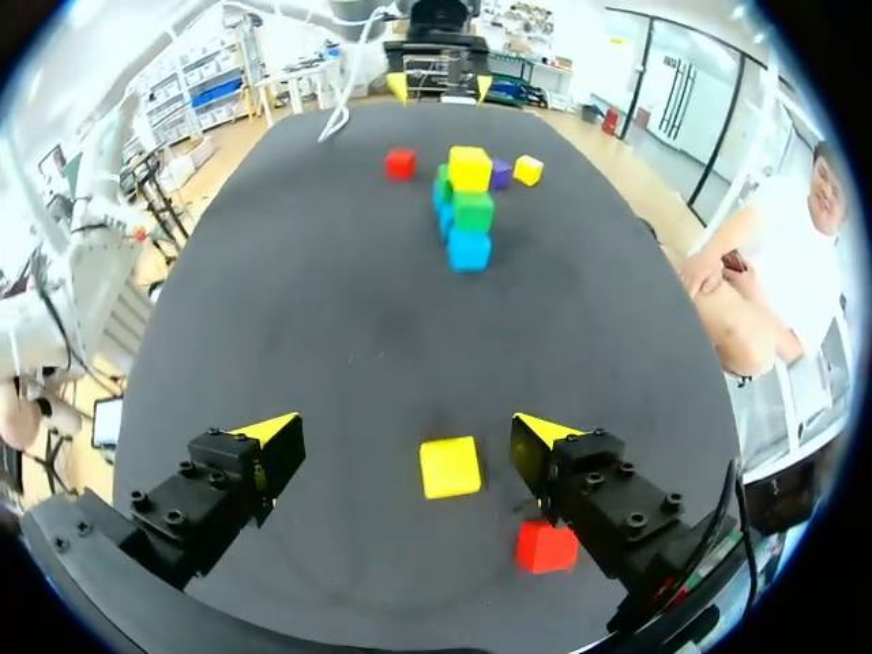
Input: What's the actual width across the blue cube at x=468, y=245? Measure in m.
Output: 0.038
Input: distance the purple cube at x=500, y=176 and the yellow cube at x=450, y=462
Measure in m.
Output: 0.328
Input: Which of the yellow cube at x=450, y=462 or the green cube at x=473, y=207 is the shorter distance from the camera?
Output: yellow cube
Input: i need the depth for the blue cube at x=468, y=245
Measure in m.
Output: 0.239
